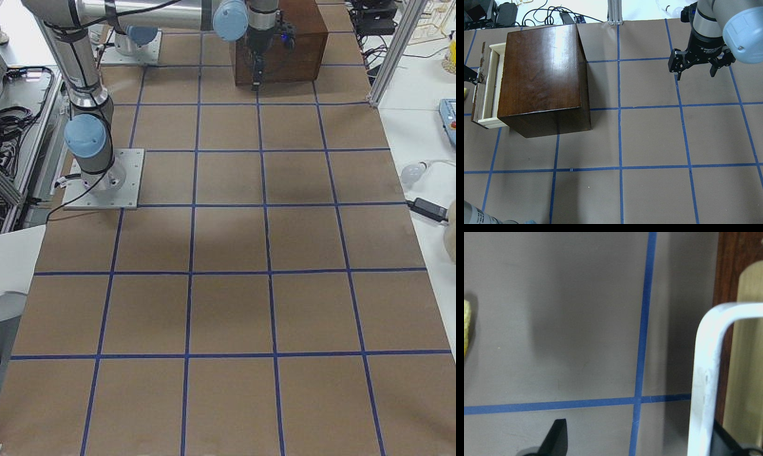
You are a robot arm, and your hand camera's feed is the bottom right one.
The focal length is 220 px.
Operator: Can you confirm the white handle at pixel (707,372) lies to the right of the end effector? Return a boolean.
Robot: True
